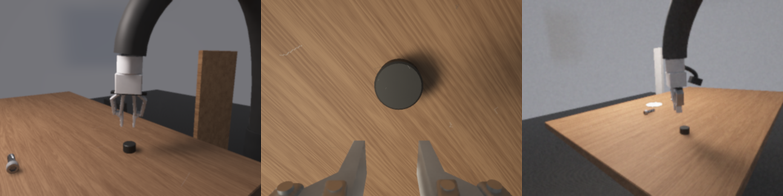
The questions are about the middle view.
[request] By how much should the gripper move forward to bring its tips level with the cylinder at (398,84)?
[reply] 5.9 cm.
